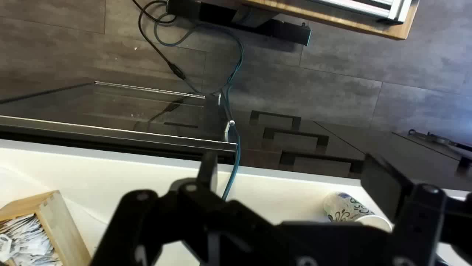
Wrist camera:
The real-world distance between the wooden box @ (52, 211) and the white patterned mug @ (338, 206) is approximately 0.507 meters.
